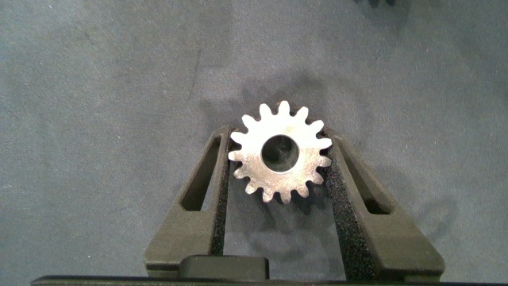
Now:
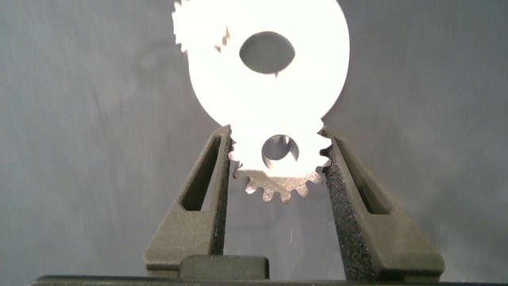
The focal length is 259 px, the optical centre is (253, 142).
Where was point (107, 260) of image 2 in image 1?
[17, 189]
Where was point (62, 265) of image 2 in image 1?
out of view
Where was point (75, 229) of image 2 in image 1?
out of view
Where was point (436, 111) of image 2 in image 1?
out of view
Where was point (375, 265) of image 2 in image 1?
on the gripper
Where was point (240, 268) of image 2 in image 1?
on the gripper
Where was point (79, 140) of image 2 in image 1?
out of view
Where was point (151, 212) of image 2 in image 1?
[107, 118]
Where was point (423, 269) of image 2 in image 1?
on the gripper
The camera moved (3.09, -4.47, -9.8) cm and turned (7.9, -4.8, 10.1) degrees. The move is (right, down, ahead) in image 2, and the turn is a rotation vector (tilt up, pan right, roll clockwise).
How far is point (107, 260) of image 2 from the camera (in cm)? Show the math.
Match in image 1: (17, 189)
Lens distortion: small
Without the rotation = (17, 189) rotated by (-7.9, 4.8, -10.1) degrees = (59, 261)
Shift in x = 59 − 107 = -48 px
Pixels from centre = 59 − 253 = -194 px
Depth = (focal length × move right − pixels from centre × move ahead) ÷ shift = (259 × 3.09 − (-194) × (-9.8)) ÷ (-48) = (800.31 − 1901.2) ÷ (-48) = -1100.89 ÷ (-48) = 22.9 cm
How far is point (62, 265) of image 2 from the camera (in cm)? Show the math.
Match in image 1: out of view, so can't triangulate
Estimated depth ≈ 23.5 cm
